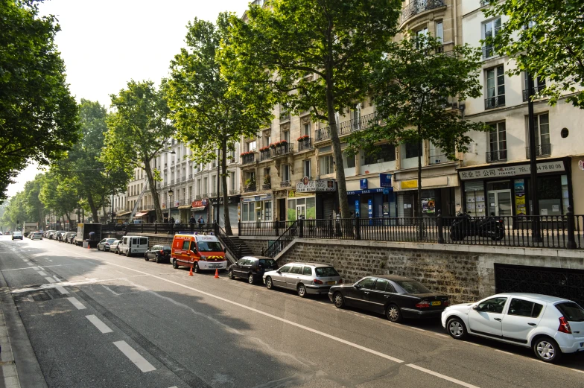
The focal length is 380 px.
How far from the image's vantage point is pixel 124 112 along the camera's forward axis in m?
39.1

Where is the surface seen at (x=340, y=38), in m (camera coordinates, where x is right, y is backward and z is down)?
(2.79, -21.67, -8.89)

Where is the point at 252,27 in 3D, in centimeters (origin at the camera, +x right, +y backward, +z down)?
(-204, -1975, -865)

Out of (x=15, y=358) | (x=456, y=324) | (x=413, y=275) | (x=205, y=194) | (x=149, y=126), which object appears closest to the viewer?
(x=15, y=358)

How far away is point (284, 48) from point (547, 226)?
14643 millimetres

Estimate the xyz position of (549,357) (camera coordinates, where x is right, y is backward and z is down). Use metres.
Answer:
(5.43, -8.01, 3.44)

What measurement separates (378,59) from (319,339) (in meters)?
13.1

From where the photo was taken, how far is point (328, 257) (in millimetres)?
18672

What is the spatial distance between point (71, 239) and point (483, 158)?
54329mm

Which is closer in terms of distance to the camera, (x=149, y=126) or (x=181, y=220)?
(x=149, y=126)

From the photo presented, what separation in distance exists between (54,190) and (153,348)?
7632 centimetres

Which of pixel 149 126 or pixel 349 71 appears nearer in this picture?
pixel 349 71

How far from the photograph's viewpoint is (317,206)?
3281cm

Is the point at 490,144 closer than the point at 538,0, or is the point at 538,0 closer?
the point at 538,0

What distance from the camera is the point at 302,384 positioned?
20.9ft

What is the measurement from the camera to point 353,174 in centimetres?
3031

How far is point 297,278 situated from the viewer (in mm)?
15641

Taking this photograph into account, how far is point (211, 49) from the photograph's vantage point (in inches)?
1162

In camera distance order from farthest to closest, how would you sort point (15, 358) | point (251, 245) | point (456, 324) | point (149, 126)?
1. point (149, 126)
2. point (251, 245)
3. point (456, 324)
4. point (15, 358)

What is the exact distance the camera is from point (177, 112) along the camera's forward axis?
28906mm

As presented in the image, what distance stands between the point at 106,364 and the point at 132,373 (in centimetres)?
78

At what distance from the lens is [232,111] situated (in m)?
28.9

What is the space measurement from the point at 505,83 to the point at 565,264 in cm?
1528
